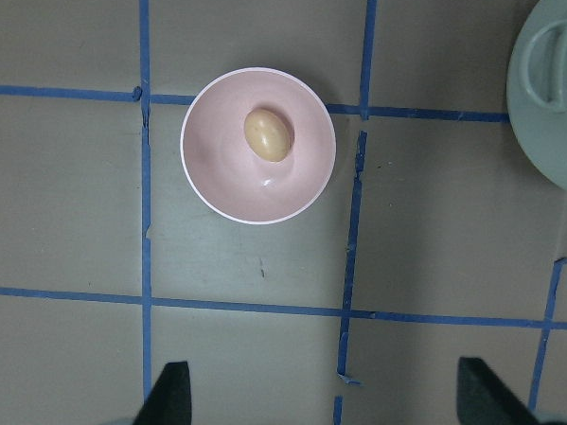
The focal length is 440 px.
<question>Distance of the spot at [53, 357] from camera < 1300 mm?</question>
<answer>Yes.</answer>
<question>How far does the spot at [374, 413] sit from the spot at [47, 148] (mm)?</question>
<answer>Approximately 505 mm.</answer>
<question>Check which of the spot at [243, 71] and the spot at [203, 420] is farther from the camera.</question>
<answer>The spot at [203, 420].</answer>
